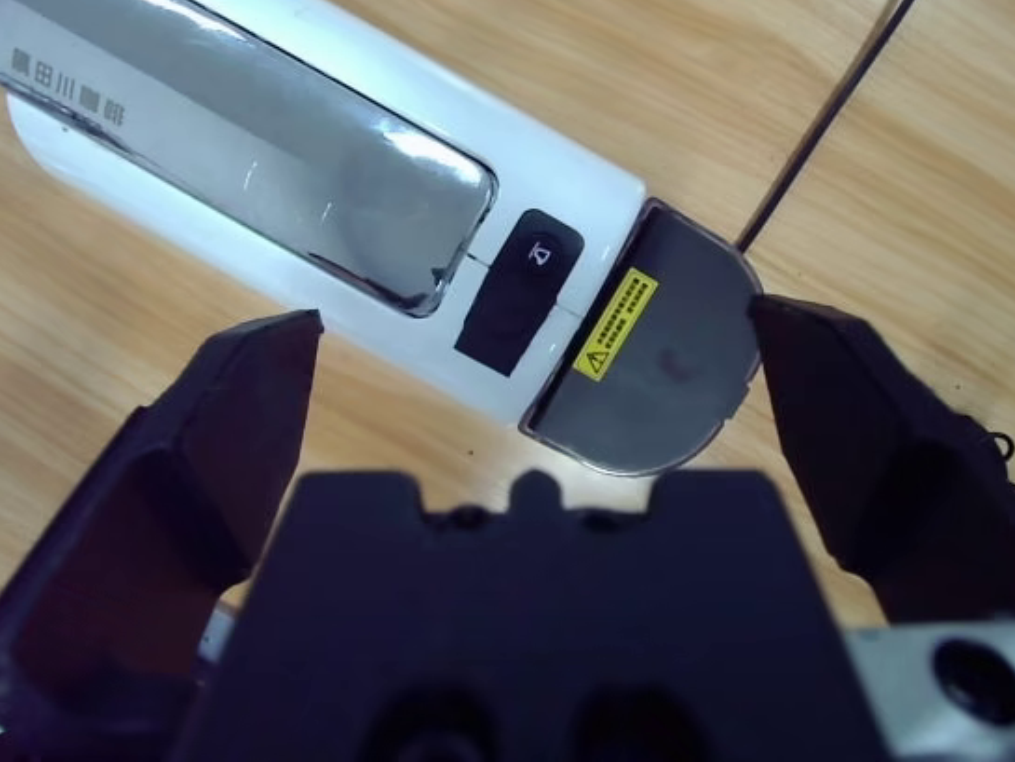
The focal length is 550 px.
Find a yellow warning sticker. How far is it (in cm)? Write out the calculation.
Position in the image: (632, 297)
Opposite edges: (585, 375), (645, 274)
Span in pixels = √((645 − 585)² + (375 − 274)²) = 117 px
True span ≈ 4.5 cm
Distance = focal length × true span ÷ span in pixels = 550 × 4.5 ÷ 117 = 21.2 cm
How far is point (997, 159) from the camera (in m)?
0.362
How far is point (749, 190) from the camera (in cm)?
37.0
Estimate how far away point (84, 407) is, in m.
0.402
